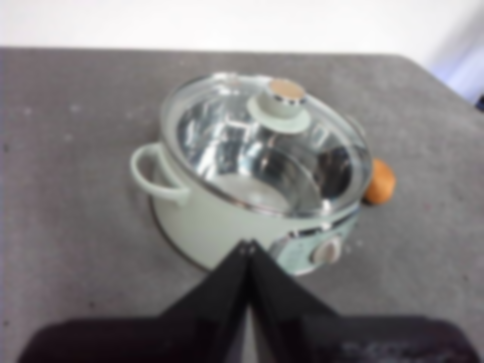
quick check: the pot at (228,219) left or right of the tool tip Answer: left
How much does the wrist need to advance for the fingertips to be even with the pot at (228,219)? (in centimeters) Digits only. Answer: 16.6
